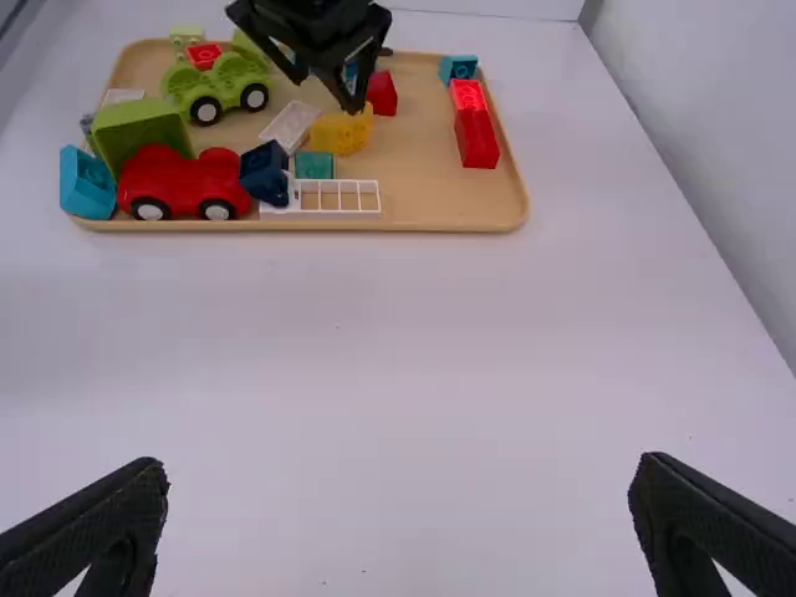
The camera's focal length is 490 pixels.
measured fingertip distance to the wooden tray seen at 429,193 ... 36.7 centimeters
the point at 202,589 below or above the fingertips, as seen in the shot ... below
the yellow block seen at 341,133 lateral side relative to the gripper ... left
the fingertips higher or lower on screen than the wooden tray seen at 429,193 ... lower
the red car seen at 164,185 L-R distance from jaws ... 17.6 centimeters left
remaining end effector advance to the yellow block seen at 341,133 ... 38.4 centimeters
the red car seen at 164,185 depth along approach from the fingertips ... 29.0 centimeters
